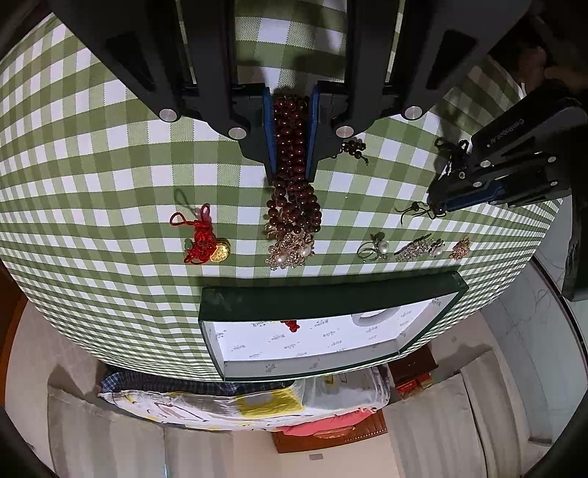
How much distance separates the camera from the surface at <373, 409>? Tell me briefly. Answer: About 1596 mm from the camera.
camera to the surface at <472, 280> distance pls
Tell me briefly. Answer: 305 mm, roughly.
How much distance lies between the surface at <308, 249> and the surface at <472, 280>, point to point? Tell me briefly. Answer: Looks like 358 mm.
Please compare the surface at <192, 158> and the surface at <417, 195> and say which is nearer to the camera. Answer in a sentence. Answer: That would be the surface at <192, 158>.
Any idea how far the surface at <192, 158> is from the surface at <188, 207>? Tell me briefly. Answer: Best guess: 34 mm.
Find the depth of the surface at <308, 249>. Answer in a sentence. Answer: Its depth is about 162 mm.
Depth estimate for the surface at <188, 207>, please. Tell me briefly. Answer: Roughly 137 mm from the viewpoint.
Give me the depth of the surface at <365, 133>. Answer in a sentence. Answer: The depth is 124 mm.
